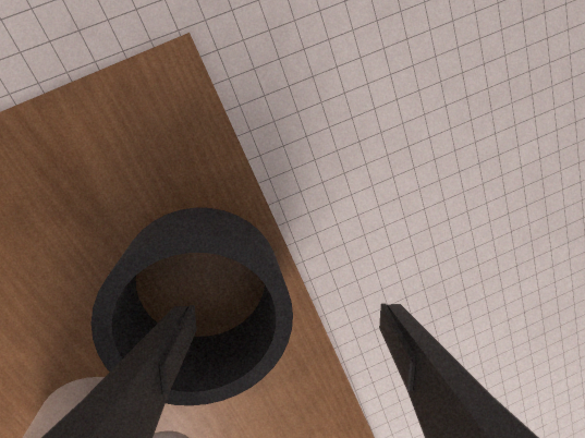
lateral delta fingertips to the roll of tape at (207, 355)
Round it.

left 5 centimetres

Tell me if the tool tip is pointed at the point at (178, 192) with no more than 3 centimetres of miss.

no

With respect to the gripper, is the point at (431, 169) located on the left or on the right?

right

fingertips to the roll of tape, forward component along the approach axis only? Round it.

around 6 centimetres

